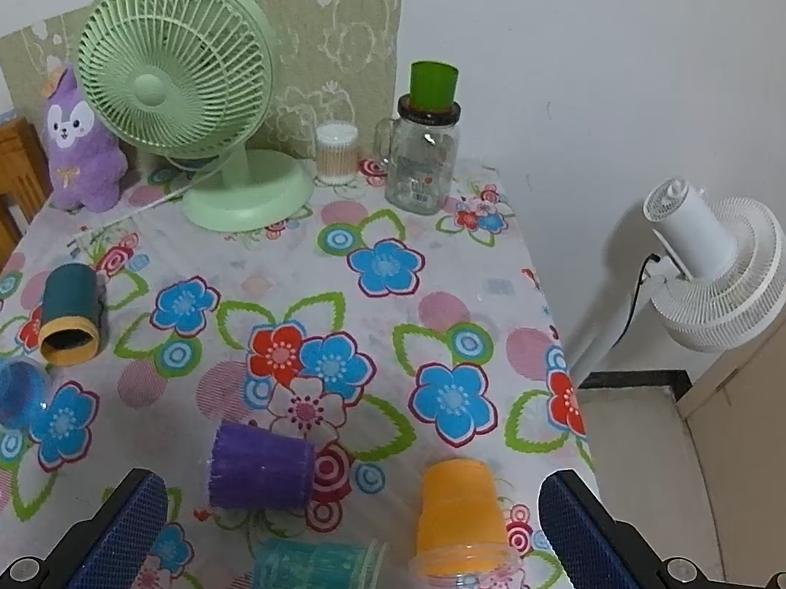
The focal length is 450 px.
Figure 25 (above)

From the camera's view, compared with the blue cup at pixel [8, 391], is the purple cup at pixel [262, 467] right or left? Right
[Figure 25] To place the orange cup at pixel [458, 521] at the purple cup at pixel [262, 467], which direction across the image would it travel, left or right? Left
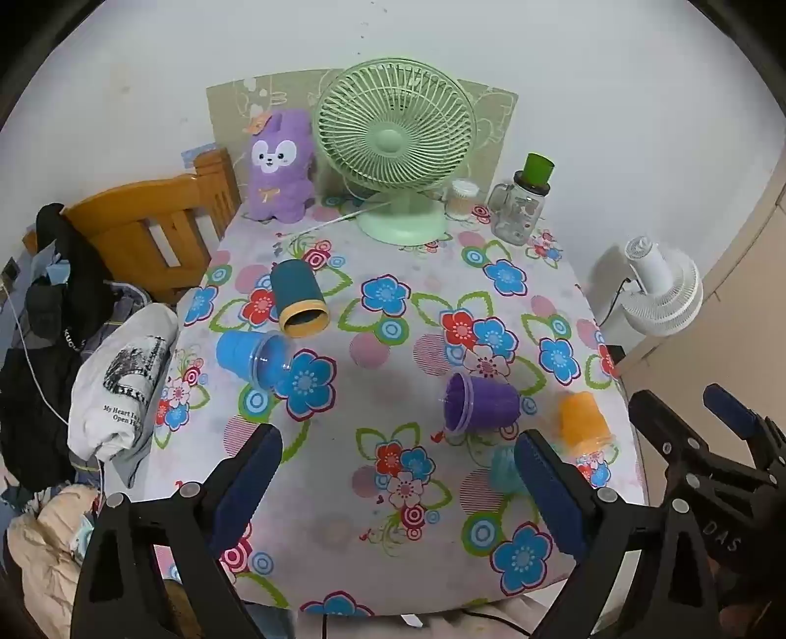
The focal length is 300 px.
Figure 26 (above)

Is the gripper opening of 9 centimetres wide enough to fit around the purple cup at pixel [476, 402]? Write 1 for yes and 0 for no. 1
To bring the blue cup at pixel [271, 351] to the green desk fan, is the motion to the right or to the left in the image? Right
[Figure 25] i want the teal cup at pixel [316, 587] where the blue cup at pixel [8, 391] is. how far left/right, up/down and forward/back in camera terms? 32.2 centimetres left, 10.2 centimetres up, 10.3 centimetres forward
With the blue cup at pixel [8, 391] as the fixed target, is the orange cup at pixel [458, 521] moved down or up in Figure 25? Up
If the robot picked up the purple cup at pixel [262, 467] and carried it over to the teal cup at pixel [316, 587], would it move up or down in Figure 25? Down
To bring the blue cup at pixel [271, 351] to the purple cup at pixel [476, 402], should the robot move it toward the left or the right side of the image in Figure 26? Right
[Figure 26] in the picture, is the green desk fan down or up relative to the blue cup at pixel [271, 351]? Up
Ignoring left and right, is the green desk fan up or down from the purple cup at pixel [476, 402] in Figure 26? Up
